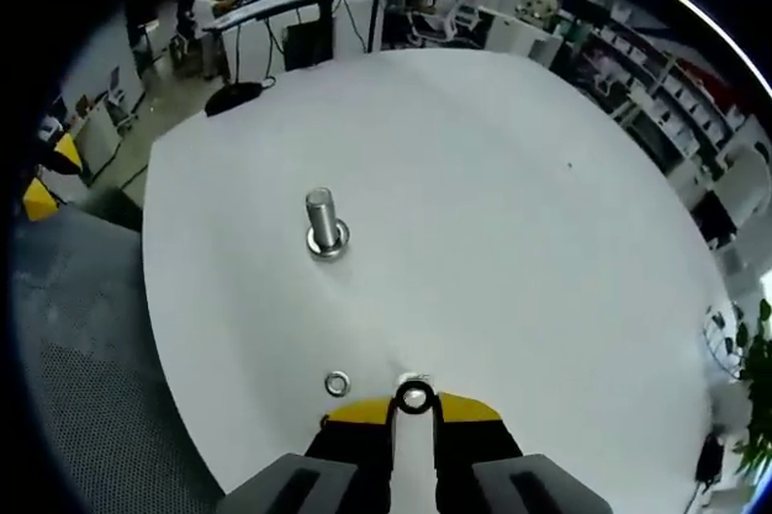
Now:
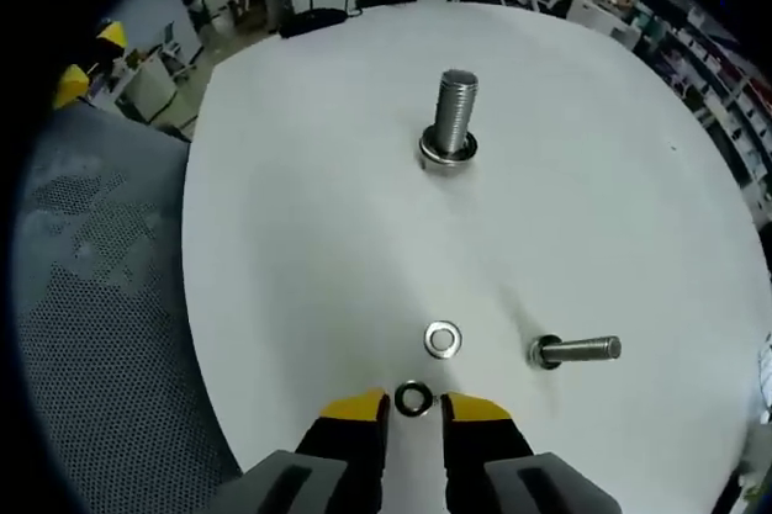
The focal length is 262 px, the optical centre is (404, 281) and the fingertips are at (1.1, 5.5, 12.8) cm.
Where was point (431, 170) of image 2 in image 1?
[319, 258]
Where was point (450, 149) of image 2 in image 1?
[328, 244]
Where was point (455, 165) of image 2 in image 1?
[335, 254]
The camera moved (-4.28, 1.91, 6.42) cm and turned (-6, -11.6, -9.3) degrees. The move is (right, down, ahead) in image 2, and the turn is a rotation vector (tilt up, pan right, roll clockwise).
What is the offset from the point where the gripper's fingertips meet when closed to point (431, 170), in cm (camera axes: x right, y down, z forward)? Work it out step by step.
Same point in image 1: (319, 258)
Lens distortion: too large to triangulate
Depth ≈ 15.4 cm
Right of the camera ≈ 1.7 cm
Down from the camera ≈ -7.0 cm
From the fingertips = (right, down, depth) − fingertips = (1.7, -7.0, 15.4) − (1.1, 5.5, 12.8) = (0.6, -12.5, 2.6) cm
Between the fingers? no
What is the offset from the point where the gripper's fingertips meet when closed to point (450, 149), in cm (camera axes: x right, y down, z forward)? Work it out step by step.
Same point in image 1: (328, 244)
Lens distortion: too large to triangulate
Depth ≈ 13.5 cm
Right of the camera ≈ 2.7 cm
Down from the camera ≈ -7.5 cm
From the fingertips = (right, down, depth) − fingertips = (2.7, -7.5, 13.5) − (1.1, 5.5, 12.8) = (1.6, -13.0, 0.7) cm
Between the fingers? no
